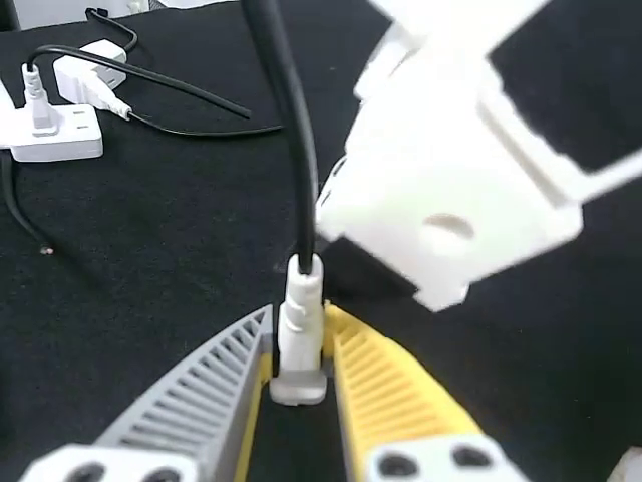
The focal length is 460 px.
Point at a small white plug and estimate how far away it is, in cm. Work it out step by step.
Position in the image: (299, 384)
Edges: (278, 329), (323, 329)
Apparent span = 323 − 278 = 45 px
True span ≈ 1.2 cm
Depth = focal length × true span / apparent span = 460 × 1.2 / 45 = 12.3 cm
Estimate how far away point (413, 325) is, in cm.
24.6
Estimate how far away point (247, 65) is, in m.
0.398
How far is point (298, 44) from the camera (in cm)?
43.4
